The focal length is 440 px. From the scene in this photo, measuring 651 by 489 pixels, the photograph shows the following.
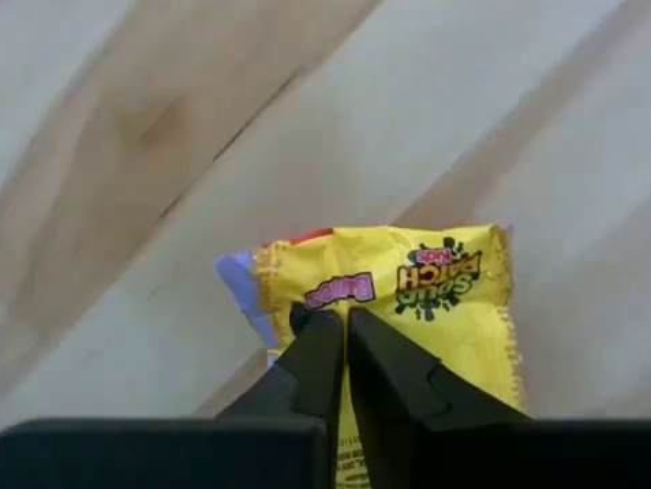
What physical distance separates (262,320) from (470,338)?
4.9cm

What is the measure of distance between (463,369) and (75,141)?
11.2 centimetres

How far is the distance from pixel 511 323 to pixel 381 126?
0.06 metres

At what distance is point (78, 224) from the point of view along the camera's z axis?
0.12 metres

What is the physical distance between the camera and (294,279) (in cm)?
10.2

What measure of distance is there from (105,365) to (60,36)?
90 mm

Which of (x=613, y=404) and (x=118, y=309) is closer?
(x=118, y=309)

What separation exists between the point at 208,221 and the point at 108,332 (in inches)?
1.77

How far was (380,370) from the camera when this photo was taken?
0.246 feet

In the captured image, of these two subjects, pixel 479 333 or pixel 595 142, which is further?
pixel 595 142

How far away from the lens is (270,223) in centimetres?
12.2

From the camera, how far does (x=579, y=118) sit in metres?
0.12

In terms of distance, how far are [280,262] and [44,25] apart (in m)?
0.08

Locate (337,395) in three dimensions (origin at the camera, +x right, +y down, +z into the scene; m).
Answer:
(0.002, 0.024, 0.070)

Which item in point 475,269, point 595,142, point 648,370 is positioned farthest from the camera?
point 648,370

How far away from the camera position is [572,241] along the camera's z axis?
0.429 ft

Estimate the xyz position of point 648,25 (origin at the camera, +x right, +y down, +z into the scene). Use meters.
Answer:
(0.083, -0.056, 0.117)

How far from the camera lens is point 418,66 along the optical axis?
0.376 ft

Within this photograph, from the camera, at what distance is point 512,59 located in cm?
11.6

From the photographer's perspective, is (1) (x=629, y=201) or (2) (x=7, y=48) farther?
(1) (x=629, y=201)

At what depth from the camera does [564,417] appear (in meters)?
0.15

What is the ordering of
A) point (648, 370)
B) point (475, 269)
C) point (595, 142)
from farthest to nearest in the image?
point (648, 370)
point (595, 142)
point (475, 269)

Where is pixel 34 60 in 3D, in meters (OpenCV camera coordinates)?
(-0.072, -0.046, 0.106)
